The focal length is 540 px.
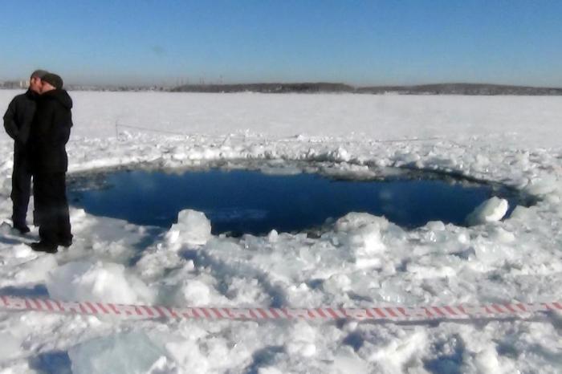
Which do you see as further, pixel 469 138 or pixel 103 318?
pixel 469 138

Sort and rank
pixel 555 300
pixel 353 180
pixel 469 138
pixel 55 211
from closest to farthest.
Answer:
pixel 555 300, pixel 55 211, pixel 353 180, pixel 469 138

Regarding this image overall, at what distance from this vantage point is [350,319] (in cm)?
338

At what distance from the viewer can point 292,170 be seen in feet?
32.6

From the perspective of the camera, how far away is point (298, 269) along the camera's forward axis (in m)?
4.20

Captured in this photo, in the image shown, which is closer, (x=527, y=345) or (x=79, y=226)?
(x=527, y=345)

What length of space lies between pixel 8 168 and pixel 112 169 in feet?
5.45

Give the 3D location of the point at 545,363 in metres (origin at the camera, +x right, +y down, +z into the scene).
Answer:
(1.43, 0.96, 2.94)

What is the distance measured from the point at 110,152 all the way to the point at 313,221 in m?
5.99

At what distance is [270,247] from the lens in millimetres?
4750

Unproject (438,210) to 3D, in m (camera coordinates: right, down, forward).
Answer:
(2.04, 0.31, 7.04)

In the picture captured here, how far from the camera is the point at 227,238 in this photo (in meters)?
5.27

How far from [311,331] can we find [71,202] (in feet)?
16.1

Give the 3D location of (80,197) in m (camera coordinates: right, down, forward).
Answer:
(-2.73, 0.14, 7.42)

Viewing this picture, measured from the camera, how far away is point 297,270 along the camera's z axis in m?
4.19

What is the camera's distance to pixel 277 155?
447 inches

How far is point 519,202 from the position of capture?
7168 mm

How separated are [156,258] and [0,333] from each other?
1.59 metres

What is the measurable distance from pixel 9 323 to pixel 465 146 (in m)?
12.4

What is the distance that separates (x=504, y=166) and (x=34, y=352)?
855 cm

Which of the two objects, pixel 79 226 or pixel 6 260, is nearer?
pixel 6 260

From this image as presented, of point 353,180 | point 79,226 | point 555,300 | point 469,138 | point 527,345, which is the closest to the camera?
point 527,345

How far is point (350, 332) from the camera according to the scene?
10.7ft
